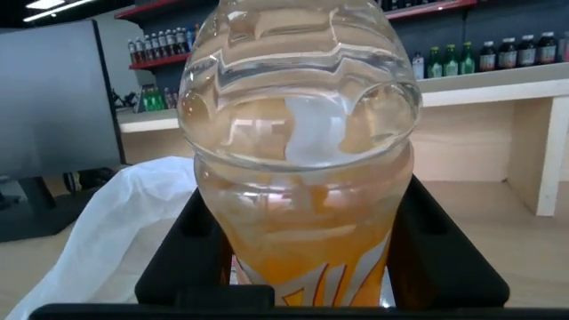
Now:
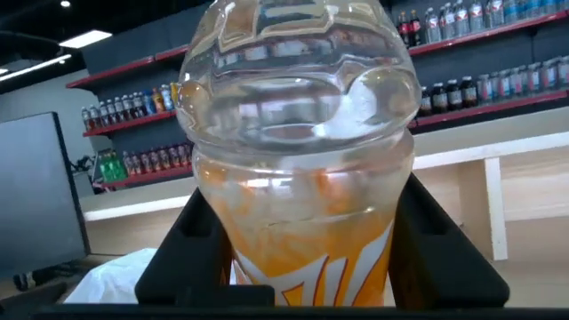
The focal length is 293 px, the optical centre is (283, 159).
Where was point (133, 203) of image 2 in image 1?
[165, 119]
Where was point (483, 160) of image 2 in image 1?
[551, 98]
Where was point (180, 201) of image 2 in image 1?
hidden
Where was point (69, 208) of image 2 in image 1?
[107, 119]
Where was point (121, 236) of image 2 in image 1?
[154, 154]
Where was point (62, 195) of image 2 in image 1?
[101, 104]
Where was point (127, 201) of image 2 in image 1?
[160, 118]
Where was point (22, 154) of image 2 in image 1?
[66, 61]
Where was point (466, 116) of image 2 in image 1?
hidden
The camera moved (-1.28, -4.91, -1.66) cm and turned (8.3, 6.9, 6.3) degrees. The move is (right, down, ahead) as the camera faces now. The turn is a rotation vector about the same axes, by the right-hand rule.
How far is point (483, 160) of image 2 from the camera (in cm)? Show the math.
Same point in image 1: (551, 98)
Lens distortion: small
Corrected for the turn = (551, 98) rotated by (-8.3, -6.9, -6.3) degrees = (482, 121)
Disparity in y = 121 - 160 = -39 px
Pixels from centre = 121 - 159 = -38 px
Depth = (focal length * move down - pixels from centre * move ahead) / disparity = (293 * (-4.91) - (-38) * (-1.66)) / (-39) = (-1438.63 - 63.08) / (-39) = -1501.71 / (-39) = 38.5 cm
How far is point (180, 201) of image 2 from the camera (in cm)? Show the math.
Same point in image 1: hidden, so can't triangulate
Estimated depth ~ 50.1 cm
